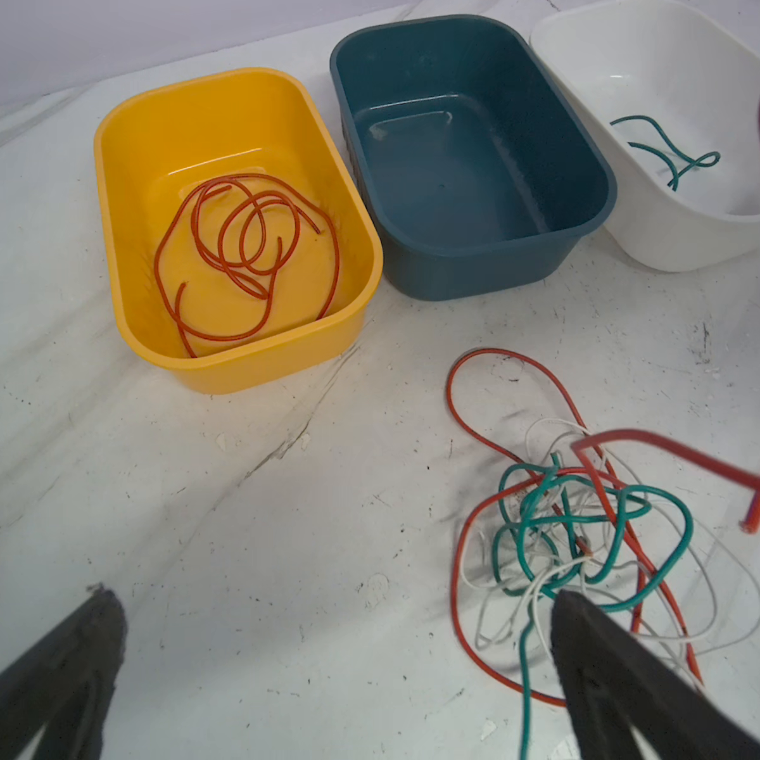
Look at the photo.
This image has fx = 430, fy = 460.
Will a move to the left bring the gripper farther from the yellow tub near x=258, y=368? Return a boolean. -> false
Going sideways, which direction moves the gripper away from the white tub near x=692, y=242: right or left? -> left
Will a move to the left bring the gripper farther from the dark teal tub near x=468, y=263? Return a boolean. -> true
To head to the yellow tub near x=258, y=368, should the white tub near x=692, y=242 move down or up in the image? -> down
